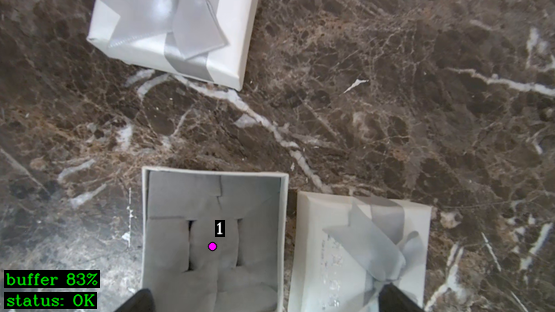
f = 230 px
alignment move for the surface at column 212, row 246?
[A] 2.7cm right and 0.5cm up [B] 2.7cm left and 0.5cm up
B
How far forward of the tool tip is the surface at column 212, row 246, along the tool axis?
2.3cm
